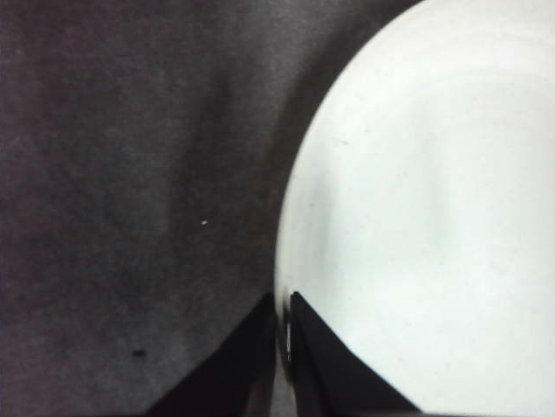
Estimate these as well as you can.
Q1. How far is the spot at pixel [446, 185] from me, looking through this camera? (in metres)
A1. That's 0.152 metres.

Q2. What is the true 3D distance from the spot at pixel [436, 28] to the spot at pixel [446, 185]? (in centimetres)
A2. It's about 5.8 centimetres.

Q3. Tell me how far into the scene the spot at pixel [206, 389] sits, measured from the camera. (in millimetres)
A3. Estimated at 74 millimetres.

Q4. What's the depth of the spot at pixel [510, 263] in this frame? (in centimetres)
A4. Close to 15.9 centimetres.

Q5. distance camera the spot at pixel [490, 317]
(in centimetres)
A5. 15.8 centimetres from the camera.

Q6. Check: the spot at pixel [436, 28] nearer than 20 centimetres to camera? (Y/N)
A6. Y

